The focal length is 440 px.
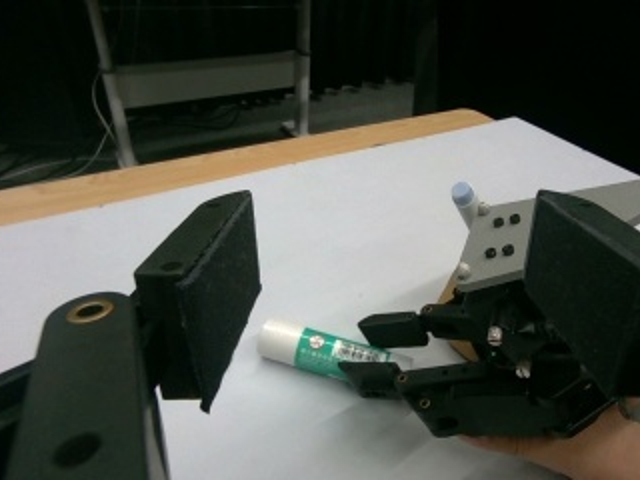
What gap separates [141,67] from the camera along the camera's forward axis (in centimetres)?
162.9

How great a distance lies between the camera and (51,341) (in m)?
0.069

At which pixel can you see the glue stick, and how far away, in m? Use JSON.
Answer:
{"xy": [313, 351], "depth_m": 0.271}

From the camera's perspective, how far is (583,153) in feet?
1.886

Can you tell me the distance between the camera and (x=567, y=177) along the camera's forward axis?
51.5 centimetres

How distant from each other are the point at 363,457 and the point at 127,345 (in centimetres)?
20.9

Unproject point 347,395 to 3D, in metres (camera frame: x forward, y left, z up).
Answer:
(0.271, -0.017, -0.097)

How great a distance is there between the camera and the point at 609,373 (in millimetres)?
77

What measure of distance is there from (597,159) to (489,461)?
0.492 meters

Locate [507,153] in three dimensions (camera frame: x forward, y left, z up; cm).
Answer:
(56.3, -25.2, 11.7)

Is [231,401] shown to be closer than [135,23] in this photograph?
Yes

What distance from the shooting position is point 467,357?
28.7 cm

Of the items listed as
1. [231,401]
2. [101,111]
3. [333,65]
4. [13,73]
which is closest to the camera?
[231,401]

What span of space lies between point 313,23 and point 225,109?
620 millimetres

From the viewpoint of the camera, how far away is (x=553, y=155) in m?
0.567

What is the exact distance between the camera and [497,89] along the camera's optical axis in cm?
131.8

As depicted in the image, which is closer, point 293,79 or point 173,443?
point 173,443

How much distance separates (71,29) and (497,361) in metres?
1.797
